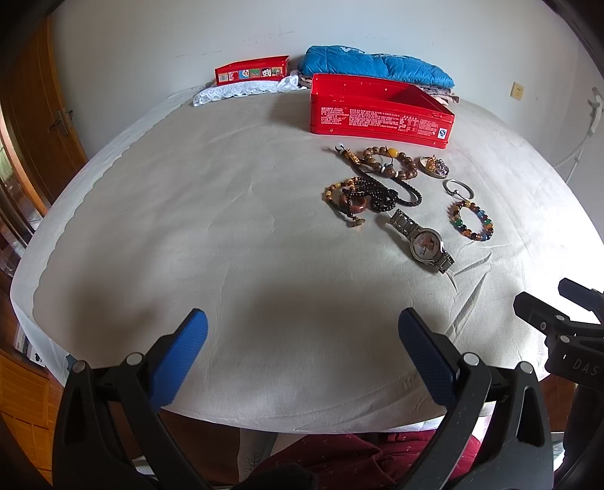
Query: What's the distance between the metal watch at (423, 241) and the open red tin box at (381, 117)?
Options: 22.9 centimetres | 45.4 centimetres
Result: 22.9 centimetres
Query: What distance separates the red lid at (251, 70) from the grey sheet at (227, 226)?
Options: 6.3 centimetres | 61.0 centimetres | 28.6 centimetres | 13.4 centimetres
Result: 61.0 centimetres
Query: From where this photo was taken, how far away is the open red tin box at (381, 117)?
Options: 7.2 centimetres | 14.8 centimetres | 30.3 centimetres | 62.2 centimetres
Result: 30.3 centimetres
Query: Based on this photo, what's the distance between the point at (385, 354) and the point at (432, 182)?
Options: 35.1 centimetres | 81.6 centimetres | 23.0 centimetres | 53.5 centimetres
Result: 23.0 centimetres
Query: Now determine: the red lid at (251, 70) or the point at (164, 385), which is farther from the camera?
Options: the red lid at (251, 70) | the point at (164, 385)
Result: the red lid at (251, 70)
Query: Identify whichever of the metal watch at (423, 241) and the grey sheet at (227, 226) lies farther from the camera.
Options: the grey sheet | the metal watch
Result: the grey sheet
